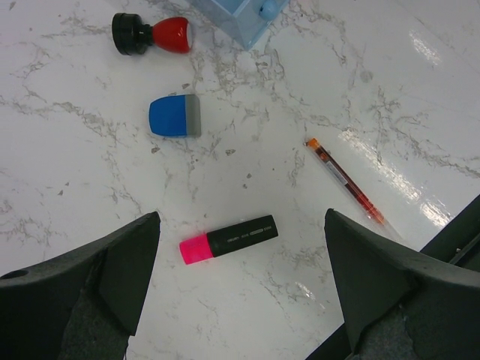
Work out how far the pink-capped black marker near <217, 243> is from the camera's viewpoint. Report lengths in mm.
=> About 308 millimetres from the camera.
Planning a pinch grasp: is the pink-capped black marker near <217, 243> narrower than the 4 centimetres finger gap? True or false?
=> True.
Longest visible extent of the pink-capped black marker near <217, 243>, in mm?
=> I'd say 104 millimetres.
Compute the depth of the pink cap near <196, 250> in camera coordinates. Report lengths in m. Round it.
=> I'd say 0.31 metres.
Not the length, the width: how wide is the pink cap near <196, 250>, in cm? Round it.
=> Looks like 3 centimetres.
